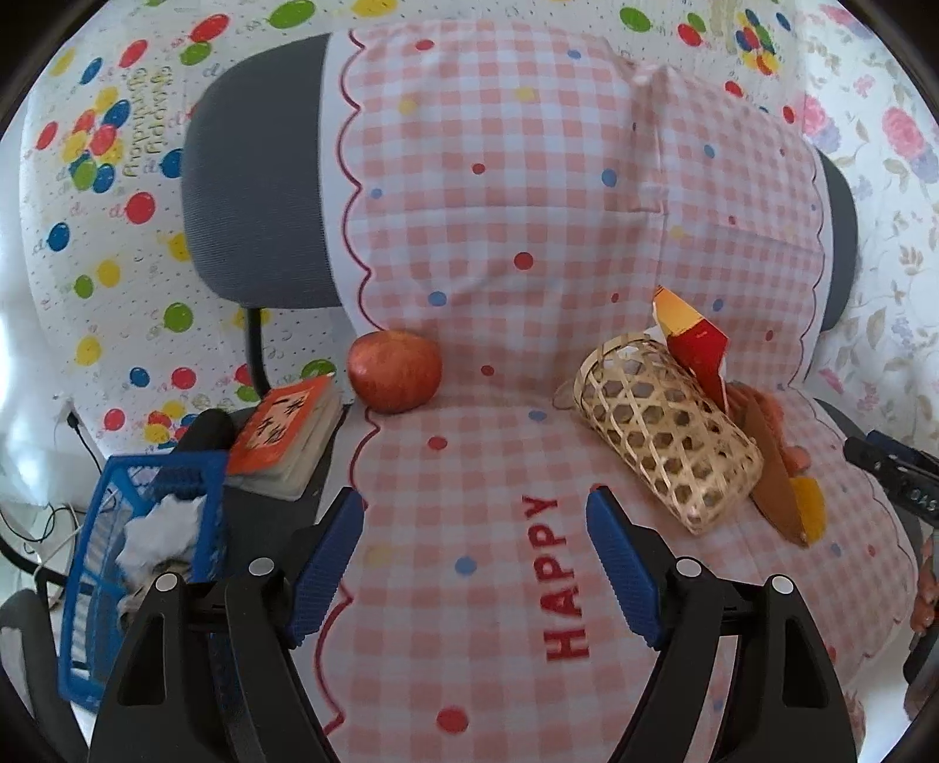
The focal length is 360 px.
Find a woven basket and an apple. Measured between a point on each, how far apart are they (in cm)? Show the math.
Woven basket: pixel (666, 432), depth: about 19.2 cm
Apple: pixel (395, 371), depth: about 28.2 cm
Offset across the image: about 18.1 cm
Depth offset = 28.2 - 19.2 = 9.0 cm
Straight-line distance = sqrt(offset across the image^2 + depth offset^2) = sqrt(18.1^2 + 9.0^2) = 20.2 cm
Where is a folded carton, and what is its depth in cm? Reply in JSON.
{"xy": [693, 347], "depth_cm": 18.4}
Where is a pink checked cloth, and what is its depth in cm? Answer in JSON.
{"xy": [499, 235], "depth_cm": 25.4}
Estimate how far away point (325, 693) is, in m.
0.126
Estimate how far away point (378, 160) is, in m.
0.223
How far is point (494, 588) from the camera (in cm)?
17.9
